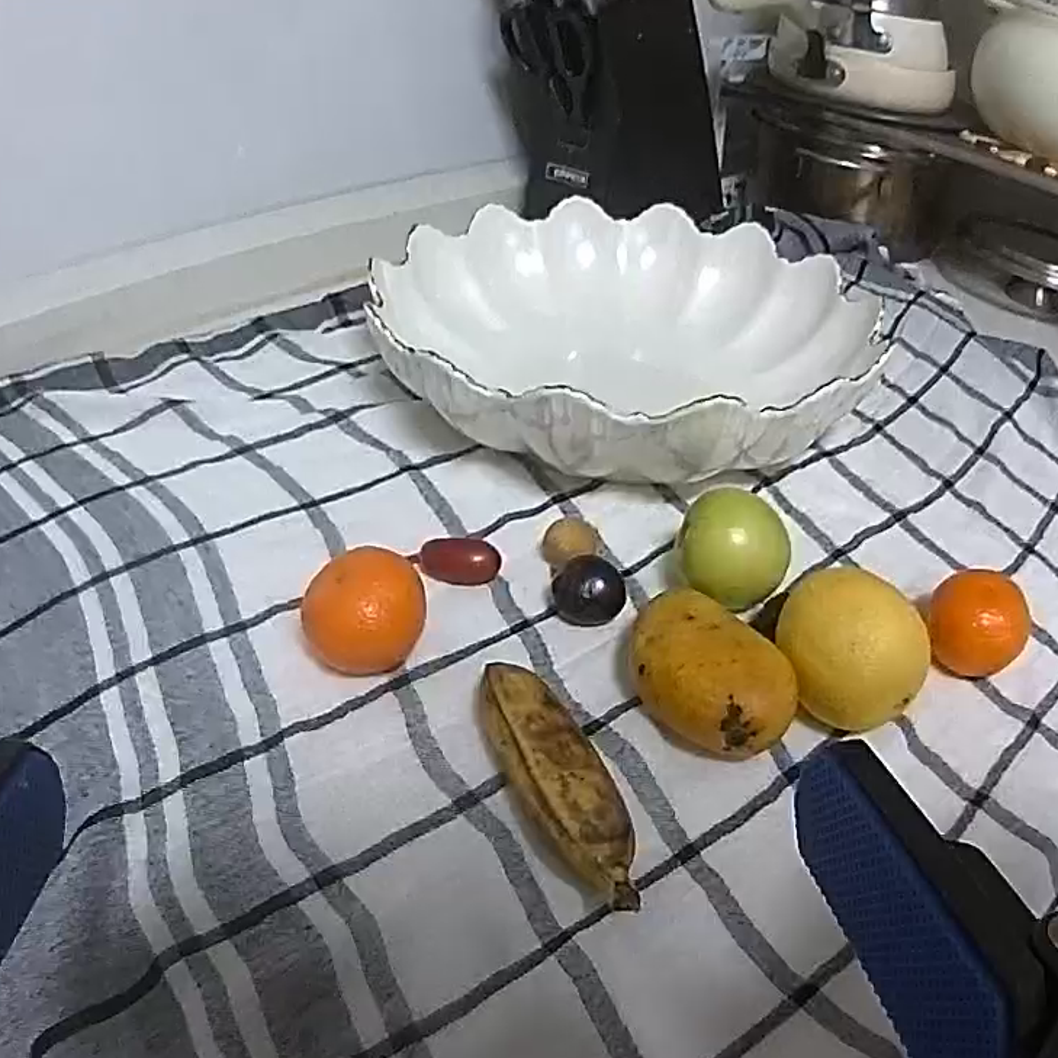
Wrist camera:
Width across the orange @ column 363, row 604, please. (in cm)
4.5

What's the camera's distance to the green apple, in cm?
33.3

